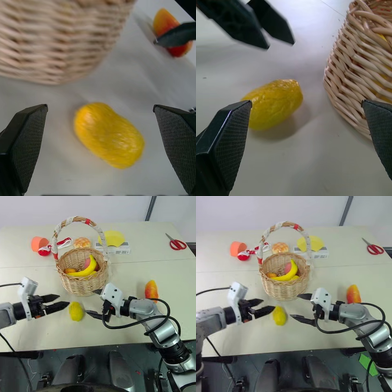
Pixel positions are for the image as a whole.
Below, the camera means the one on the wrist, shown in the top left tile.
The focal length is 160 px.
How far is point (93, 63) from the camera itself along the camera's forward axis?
0.178m

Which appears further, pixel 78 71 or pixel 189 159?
pixel 78 71

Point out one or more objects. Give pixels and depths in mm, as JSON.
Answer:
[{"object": "lemon", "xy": [108, 134], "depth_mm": 146}]

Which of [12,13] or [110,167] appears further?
[110,167]

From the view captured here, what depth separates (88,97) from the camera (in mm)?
187

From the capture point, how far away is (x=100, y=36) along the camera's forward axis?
144mm

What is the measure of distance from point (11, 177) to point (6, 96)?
10.2 centimetres

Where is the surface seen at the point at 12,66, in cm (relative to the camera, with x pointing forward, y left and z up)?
(14.2, 7.8, 2.9)

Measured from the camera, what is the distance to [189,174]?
0.071m

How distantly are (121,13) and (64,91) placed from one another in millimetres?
94

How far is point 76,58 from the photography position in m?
0.150

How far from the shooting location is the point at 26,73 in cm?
15.2

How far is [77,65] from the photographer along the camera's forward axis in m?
0.161

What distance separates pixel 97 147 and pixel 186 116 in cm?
9.2

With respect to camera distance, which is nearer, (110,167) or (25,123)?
(25,123)

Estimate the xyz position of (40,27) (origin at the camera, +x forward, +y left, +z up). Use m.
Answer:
(0.115, 0.042, 0.052)

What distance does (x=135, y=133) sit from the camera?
0.155 m

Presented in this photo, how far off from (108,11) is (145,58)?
19.3cm
